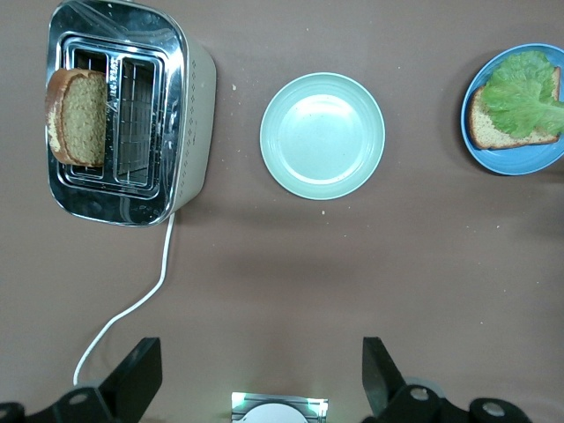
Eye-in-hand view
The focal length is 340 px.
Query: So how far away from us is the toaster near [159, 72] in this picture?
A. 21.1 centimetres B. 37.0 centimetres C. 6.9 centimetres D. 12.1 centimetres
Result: B.
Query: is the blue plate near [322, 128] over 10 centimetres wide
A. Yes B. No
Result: A.
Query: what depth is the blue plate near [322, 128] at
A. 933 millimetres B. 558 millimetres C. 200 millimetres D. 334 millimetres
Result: B.
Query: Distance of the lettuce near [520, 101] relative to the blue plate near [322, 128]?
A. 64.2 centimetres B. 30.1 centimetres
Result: B.
